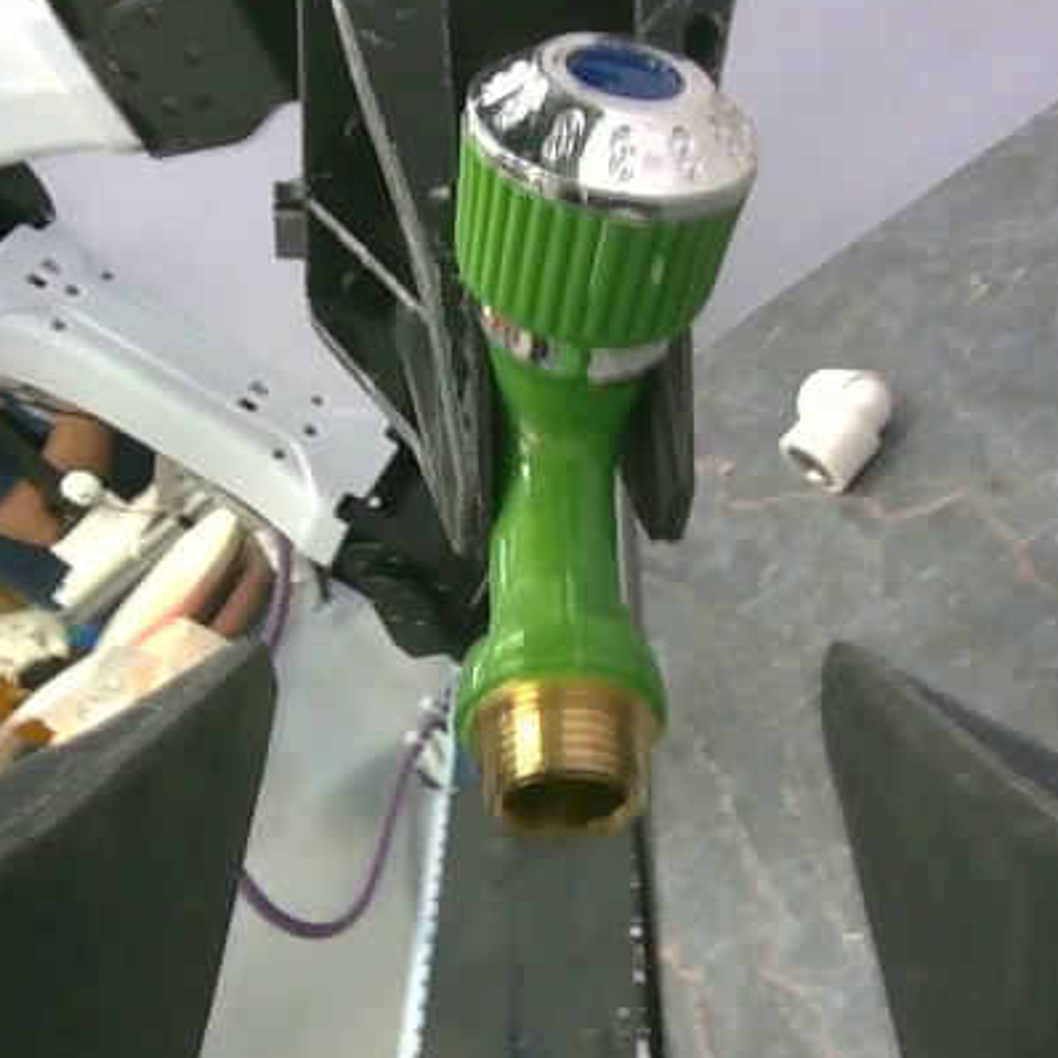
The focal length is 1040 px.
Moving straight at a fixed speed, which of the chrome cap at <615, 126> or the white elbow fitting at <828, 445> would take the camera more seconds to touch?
The white elbow fitting.
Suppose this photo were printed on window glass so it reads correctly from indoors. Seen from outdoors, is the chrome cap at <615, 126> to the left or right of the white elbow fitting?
Right.
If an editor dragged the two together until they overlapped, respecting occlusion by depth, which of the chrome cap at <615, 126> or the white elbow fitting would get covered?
The white elbow fitting.
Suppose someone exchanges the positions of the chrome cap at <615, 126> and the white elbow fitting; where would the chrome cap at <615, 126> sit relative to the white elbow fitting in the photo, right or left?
Right.
